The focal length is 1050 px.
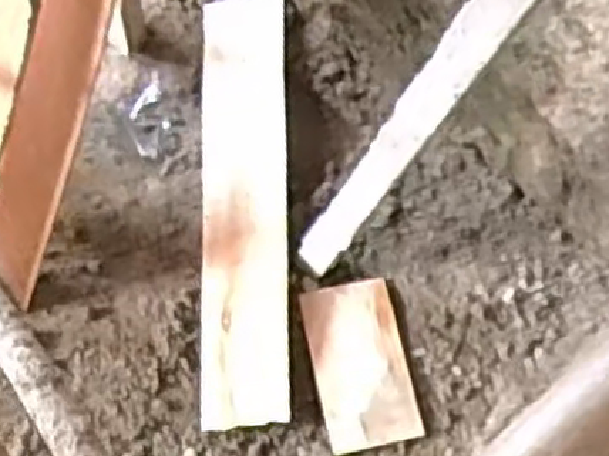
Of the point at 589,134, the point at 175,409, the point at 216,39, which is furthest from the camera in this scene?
the point at 216,39

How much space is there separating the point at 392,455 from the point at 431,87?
47.6cm

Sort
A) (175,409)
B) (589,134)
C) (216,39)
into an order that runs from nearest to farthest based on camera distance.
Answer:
(589,134) < (175,409) < (216,39)

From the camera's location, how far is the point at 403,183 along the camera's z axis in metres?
1.248

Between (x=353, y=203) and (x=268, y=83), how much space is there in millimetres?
286

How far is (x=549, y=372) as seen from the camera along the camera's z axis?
3.688 feet

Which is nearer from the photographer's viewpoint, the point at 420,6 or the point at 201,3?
the point at 420,6

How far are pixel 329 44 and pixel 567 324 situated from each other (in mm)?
433

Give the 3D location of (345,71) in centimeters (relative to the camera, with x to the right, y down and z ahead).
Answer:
(4.9, -18.8, 126.1)

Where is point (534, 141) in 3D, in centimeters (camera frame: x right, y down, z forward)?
(24.1, -9.1, 110.6)

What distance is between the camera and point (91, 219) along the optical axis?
124.0 centimetres

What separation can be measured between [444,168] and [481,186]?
1.99 inches

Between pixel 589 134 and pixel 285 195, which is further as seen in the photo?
pixel 285 195

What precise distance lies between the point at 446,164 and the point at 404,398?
0.281 m

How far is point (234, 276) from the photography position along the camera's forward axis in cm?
119.2

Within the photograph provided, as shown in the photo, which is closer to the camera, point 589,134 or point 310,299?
point 589,134

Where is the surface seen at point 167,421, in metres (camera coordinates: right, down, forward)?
(-0.150, 0.212, 1.148)

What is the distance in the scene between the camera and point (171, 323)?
1.185 metres

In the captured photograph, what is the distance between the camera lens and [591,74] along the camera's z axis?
963 mm

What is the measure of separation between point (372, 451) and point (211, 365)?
19.9 centimetres

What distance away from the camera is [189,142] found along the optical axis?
50.00 inches

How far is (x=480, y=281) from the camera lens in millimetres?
1194

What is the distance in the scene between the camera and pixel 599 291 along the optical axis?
3.814 feet
